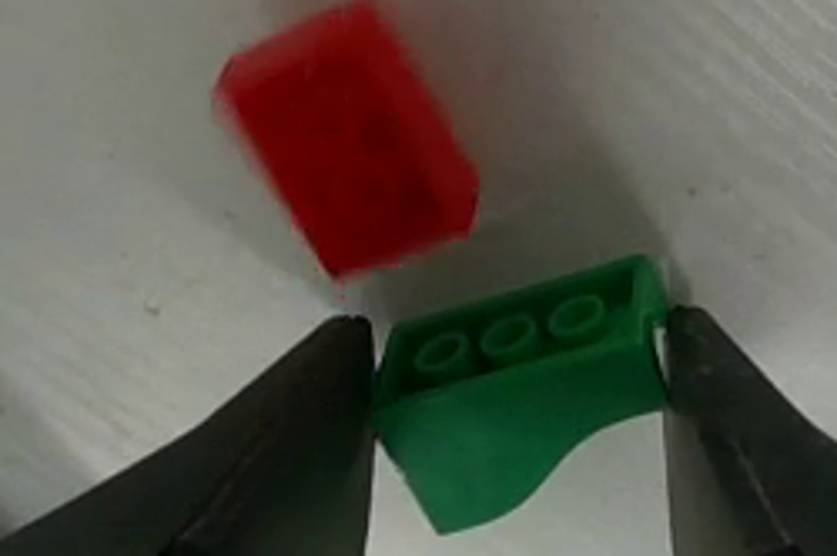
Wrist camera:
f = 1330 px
Q: How far away does the green brick @ (503,380) sit from the point where this was shot?
(A) 3.5 cm
(B) 5.6 cm
(C) 13.7 cm
(D) 8.7 cm
A: (C) 13.7 cm
Q: More than 5 cm wide: is that true of the green brick @ (503,380)?
(A) Yes
(B) No
A: (B) No
Q: Give an estimate of the overall length of the green brick @ (503,380).
(A) 6.1 cm
(B) 3.2 cm
A: (B) 3.2 cm
